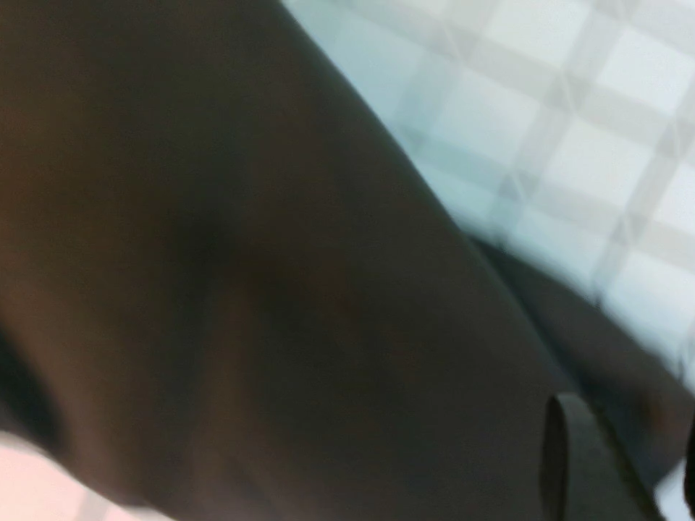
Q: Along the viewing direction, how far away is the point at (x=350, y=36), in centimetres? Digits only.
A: 22.5
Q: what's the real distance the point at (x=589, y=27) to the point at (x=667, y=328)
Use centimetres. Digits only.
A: 11.5
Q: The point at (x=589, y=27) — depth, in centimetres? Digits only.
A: 22.4
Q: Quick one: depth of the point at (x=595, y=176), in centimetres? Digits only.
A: 23.2
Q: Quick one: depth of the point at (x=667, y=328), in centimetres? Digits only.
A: 24.2
